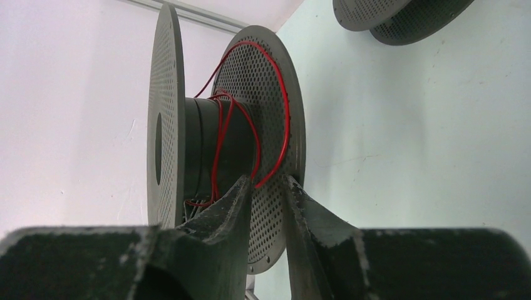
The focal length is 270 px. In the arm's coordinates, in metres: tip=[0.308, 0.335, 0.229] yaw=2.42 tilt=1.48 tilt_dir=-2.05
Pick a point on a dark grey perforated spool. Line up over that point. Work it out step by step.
Dark grey perforated spool: pixel (246, 78)
Where the gripper would land: (503, 211)
Gap right in the picture ≈ -0.030 m
Gap up in the picture ≈ 0.093 m
Picture right, in the arm's axes = (cos(yaw), sin(yaw)) = (cos(2.42), sin(2.42)) = (-0.751, 0.661)
Picture up, in the arm's axes = (-sin(yaw), cos(yaw)) = (-0.661, -0.751)
Move = gap right × picture right + gap up × picture up = -0.030 × (-0.751, 0.661) + 0.093 × (-0.661, -0.751) = (-0.039, -0.090) m
Target = tip + move = (0.308, 0.335) + (-0.039, -0.090) = (0.269, 0.245) m
Distance to move = √((-0.039)² + (-0.090)²) = 0.098 m
Already lined up (within 0.02 m)? 0.098 ≥ 0.02, so no
